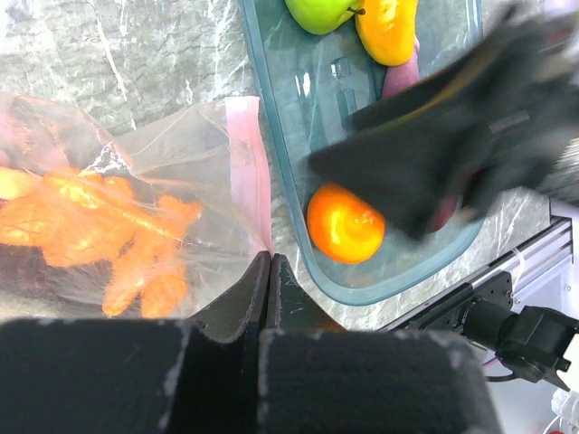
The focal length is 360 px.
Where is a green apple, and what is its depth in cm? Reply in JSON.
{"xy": [320, 17], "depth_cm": 29.8}
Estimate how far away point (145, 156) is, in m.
0.296
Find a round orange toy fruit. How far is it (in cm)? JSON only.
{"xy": [346, 228], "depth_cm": 33.8}
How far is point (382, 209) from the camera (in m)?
0.189
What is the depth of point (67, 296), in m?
0.248
